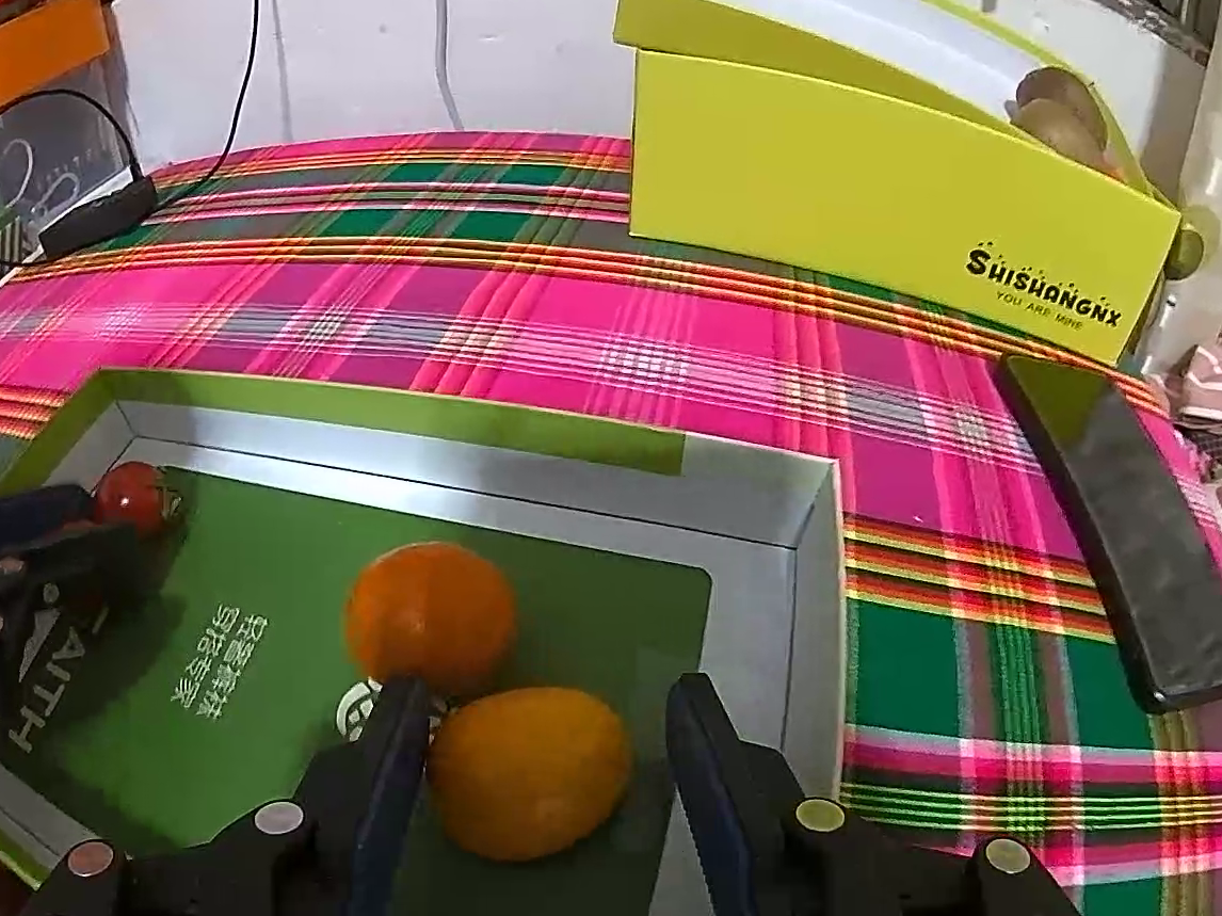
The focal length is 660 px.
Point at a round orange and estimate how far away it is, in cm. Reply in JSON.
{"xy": [432, 616], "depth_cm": 12.9}
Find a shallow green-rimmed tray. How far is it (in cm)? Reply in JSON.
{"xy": [387, 419], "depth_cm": 17.7}
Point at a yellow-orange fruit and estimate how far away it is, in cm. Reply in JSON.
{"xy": [531, 771], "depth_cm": 11.0}
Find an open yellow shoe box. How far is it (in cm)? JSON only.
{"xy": [867, 185], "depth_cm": 23.4}
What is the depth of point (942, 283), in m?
0.254
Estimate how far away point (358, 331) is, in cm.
25.4
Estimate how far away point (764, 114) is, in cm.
22.7
